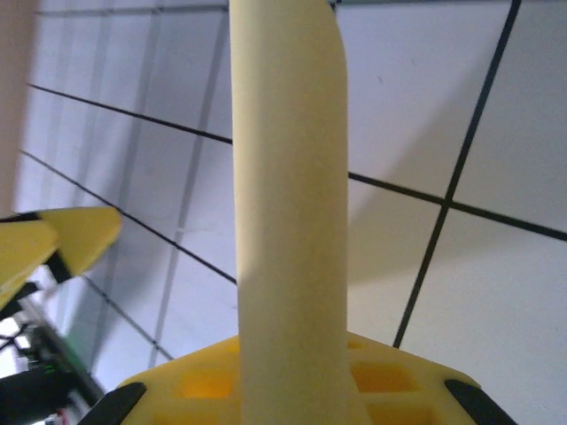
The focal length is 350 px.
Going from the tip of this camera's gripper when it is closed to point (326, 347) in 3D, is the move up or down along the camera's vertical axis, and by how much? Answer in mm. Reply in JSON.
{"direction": "up", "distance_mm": 16}

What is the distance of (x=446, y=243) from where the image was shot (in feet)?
0.585

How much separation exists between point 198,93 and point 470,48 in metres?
0.206

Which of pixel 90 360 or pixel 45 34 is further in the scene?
pixel 45 34

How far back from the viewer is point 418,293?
7.34 inches

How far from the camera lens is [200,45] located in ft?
0.959

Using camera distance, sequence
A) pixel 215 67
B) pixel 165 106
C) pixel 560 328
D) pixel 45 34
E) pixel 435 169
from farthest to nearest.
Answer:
1. pixel 45 34
2. pixel 165 106
3. pixel 215 67
4. pixel 435 169
5. pixel 560 328

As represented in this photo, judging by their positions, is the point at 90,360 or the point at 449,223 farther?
the point at 90,360

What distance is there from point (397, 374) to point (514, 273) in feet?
0.410

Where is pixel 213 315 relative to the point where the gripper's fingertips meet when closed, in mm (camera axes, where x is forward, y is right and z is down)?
(187, -58, 45)

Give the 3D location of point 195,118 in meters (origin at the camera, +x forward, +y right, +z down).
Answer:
(0.296, -0.074, -0.083)

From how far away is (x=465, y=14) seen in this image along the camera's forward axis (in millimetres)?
173

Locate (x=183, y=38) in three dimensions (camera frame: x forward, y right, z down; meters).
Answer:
(0.305, -0.087, -0.156)

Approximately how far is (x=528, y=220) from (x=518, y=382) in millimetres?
75

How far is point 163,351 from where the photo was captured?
0.320 meters

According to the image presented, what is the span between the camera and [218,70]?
10.98 inches

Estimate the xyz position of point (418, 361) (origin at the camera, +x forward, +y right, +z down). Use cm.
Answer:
(6.9, 2.7, 2.9)

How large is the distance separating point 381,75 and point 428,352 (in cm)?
15.4

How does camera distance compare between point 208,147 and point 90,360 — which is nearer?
point 208,147

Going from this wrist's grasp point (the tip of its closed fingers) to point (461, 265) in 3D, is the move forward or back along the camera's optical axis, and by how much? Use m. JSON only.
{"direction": "forward", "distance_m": 0.081}

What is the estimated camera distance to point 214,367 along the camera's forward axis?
2.77 inches

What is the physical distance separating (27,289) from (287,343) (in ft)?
0.963

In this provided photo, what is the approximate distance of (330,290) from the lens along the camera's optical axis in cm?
4.8

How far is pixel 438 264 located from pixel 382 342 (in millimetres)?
55

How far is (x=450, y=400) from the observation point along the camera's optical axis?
0.185 ft

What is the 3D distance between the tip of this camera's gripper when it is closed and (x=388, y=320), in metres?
0.120

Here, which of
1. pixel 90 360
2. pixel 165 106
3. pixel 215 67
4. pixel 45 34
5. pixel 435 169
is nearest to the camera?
pixel 435 169
